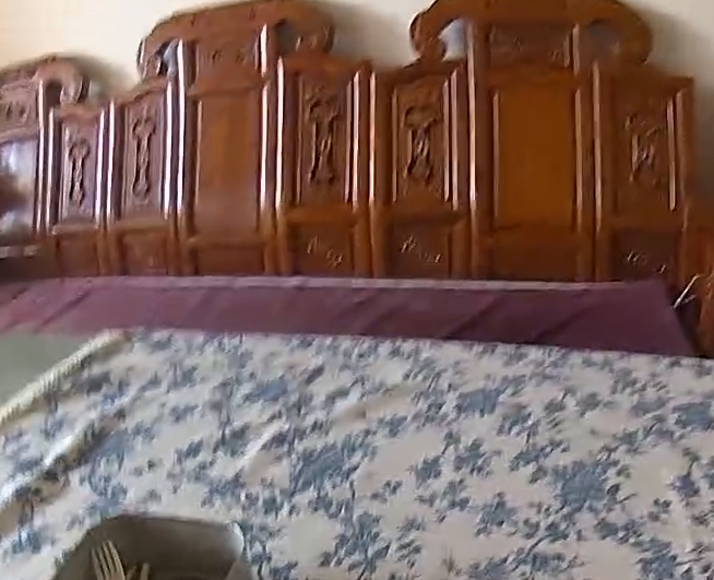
- deeper object, the surface at <581, 318> vs the surface at <206, 20>: the surface at <206, 20>
- farther target (the surface at <165, 442>, the surface at <348, 202>): the surface at <348, 202>
- 3D dist the surface at <165, 442> to the surface at <581, 318>: 0.81 m
- the surface at <231, 310> depth from viewpoint: 1.35 m
- the surface at <497, 191> range from camera: 1.42 m
- distance from camera to the surface at <564, 566>: 0.44 m
